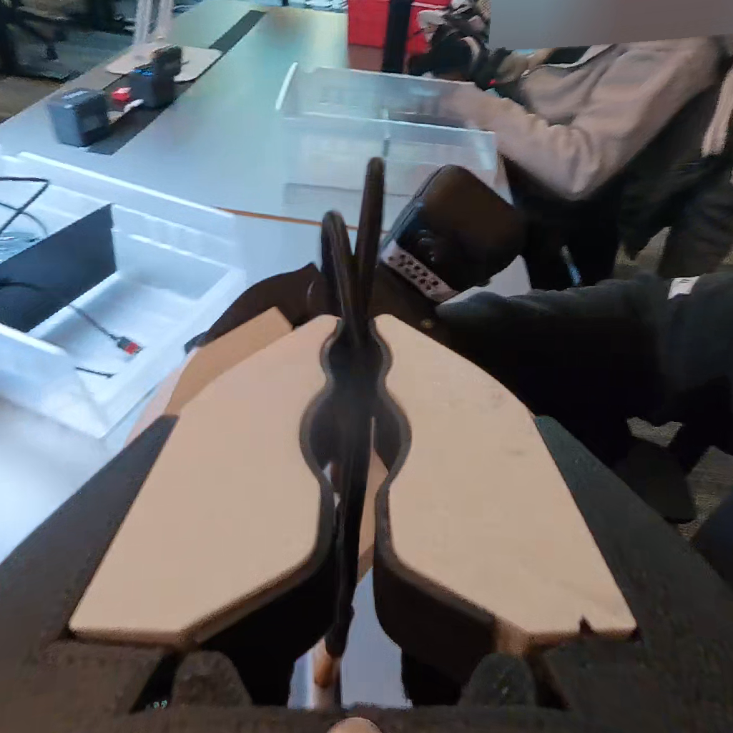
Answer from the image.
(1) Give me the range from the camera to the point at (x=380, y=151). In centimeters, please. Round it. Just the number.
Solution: 76
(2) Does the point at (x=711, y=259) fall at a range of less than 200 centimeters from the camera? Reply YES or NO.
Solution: YES
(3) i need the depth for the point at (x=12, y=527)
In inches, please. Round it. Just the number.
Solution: 15
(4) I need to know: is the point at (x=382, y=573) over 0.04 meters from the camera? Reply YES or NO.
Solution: YES
